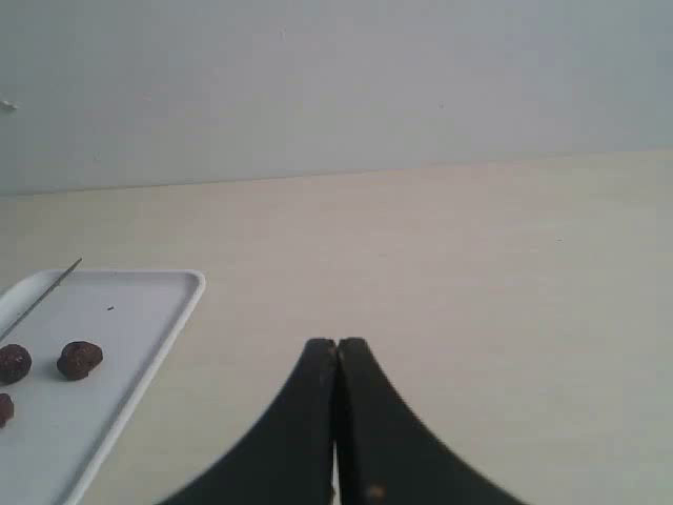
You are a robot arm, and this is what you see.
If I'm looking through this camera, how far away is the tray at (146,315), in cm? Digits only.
46.2
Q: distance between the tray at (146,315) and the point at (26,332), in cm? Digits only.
9.9
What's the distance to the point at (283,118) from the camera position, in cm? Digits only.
66.4
